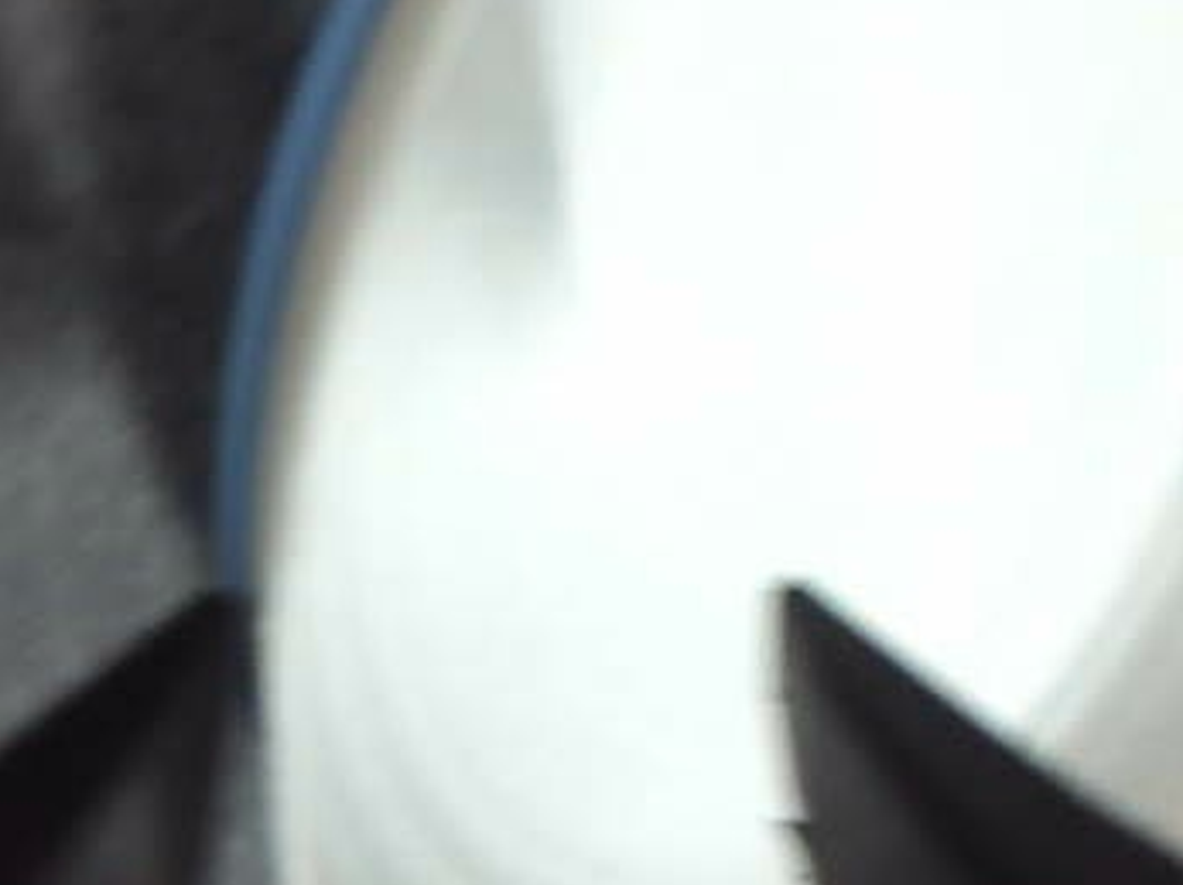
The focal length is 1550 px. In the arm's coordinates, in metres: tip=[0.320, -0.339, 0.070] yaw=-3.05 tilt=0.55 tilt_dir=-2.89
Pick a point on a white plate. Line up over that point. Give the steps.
White plate: at (918, 128)
Spot straight below the gripper: (372, 510)
Gap right in the picture ≈ 0.071 m
Gap up in the picture ≈ 0.028 m
Picture right, in the arm's axes = (cos(yaw), sin(yaw)) = (cos(-3.05), sin(-3.05)) = (-0.996, -0.091)
Picture up, in the arm's axes = (-sin(yaw), cos(yaw)) = (0.091, -0.996)
Move = gap right × picture right + gap up × picture up = 0.071 × (-0.996, -0.091) + 0.028 × (0.091, -0.996) = (-0.068, -0.034) m
Target = tip + move = (0.320, -0.339) + (-0.068, -0.034) = (0.252, -0.373) m
Length of the move = √((-0.068)² + (-0.034)²) = 0.076 m
Lined up already (within 0.02 m)? 0.076 ≥ 0.02, so no
